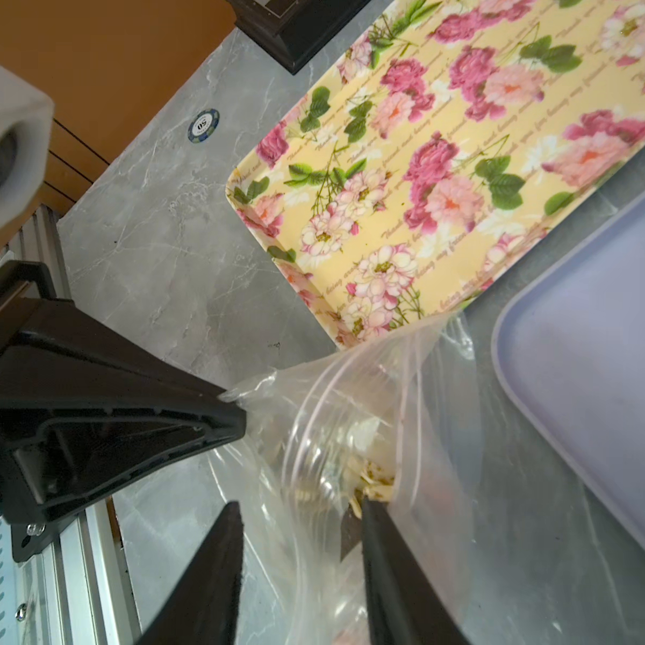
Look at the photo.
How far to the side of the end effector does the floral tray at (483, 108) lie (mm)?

113 mm to the right.

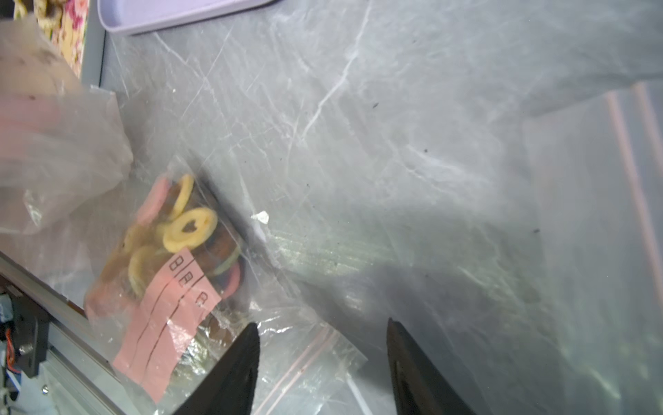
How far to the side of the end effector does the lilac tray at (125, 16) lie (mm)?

185 mm to the left.

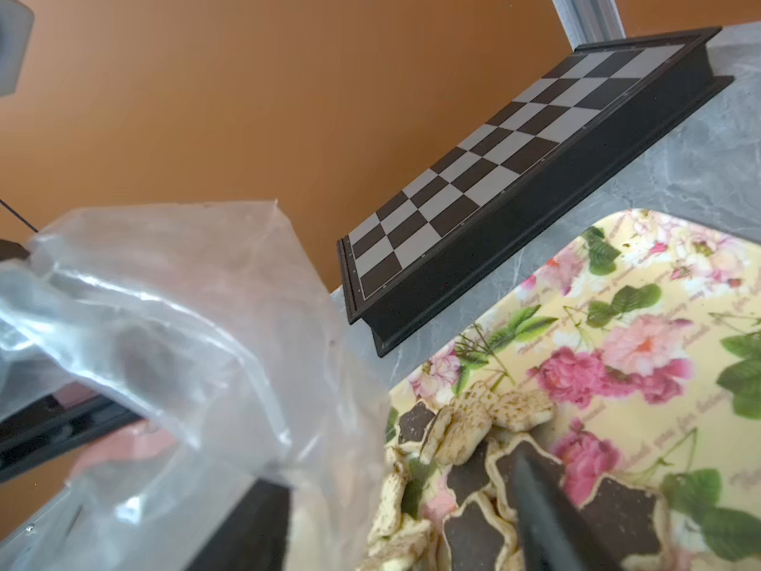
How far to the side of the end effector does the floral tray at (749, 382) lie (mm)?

125 mm to the right.

